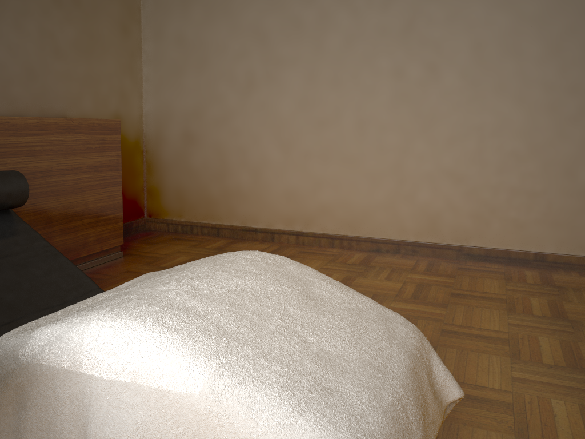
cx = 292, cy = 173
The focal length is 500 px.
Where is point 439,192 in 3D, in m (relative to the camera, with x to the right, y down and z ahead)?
(0.96, 0.12, 3.30)

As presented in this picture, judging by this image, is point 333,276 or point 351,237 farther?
point 351,237

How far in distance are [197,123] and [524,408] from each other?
3007 millimetres

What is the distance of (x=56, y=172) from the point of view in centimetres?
277

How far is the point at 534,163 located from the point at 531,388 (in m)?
1.75

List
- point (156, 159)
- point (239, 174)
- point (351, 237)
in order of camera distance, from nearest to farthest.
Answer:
1. point (351, 237)
2. point (239, 174)
3. point (156, 159)

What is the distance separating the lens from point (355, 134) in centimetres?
348

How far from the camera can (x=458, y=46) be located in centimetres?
318

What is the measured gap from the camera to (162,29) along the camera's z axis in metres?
3.98

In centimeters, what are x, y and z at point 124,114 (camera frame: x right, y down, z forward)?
(-130, -46, 391)

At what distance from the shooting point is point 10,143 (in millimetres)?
2503

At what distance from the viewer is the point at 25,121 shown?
2.58m

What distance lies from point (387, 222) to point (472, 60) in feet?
3.87

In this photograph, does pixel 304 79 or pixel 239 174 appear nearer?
pixel 304 79

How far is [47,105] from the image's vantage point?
3234 mm

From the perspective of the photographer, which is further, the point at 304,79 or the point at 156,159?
the point at 156,159

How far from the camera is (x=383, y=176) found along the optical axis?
3.43m

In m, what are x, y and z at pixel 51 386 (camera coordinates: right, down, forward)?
(-0.44, 0.39, 0.93)

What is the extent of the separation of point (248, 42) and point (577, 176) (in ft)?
7.73

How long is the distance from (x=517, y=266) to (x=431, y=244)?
529 millimetres

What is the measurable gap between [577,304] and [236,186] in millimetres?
2356

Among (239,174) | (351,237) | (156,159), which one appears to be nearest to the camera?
(351,237)

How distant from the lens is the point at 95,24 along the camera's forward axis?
359 centimetres
